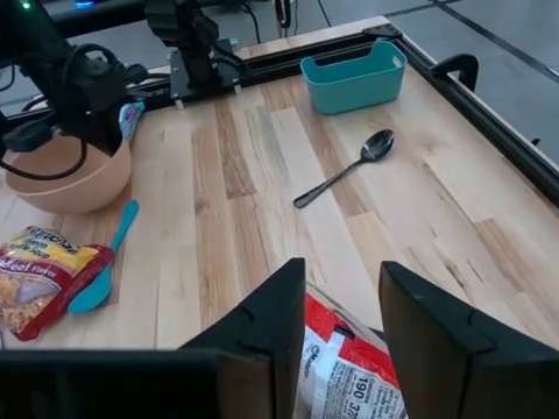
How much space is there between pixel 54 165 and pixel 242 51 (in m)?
0.44

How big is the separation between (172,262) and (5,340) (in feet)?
0.59

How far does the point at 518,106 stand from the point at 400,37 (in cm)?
160.3

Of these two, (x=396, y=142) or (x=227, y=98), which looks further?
(x=227, y=98)

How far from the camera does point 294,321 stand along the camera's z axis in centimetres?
8.1

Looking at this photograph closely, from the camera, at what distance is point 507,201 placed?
1.350 ft

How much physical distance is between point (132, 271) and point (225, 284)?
0.12m

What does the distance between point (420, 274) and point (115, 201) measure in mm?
410

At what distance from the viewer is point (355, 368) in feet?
0.67

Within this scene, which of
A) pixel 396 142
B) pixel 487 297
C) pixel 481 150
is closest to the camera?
pixel 487 297

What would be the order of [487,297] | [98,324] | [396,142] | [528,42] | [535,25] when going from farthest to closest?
[535,25] → [528,42] → [396,142] → [98,324] → [487,297]

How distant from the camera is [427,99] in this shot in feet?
1.90

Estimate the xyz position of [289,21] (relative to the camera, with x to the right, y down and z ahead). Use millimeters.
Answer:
(42, -764, 1532)

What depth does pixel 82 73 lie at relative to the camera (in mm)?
422

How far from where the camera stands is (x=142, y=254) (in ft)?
1.51

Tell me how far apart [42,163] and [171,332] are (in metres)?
0.31

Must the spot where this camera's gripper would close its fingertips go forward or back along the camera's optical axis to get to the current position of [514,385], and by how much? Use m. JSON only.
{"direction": "back", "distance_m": 0.063}

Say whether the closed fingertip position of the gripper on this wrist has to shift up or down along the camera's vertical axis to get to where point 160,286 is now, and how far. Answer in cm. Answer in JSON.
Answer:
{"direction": "down", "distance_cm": 6.6}

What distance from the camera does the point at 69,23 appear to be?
0.99m

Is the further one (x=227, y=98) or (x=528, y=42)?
(x=528, y=42)

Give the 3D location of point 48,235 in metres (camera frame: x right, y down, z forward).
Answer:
(-0.261, 0.030, 0.446)

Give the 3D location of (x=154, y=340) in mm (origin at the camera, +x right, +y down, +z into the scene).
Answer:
(-122, 128, 377)

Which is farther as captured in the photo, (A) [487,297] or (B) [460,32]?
(B) [460,32]

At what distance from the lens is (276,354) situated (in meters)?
0.06

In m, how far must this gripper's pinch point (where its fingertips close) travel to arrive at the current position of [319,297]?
0.14

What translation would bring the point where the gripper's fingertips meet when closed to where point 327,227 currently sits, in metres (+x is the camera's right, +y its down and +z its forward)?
(0.038, 0.002, 0.328)

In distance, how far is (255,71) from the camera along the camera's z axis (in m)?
0.71
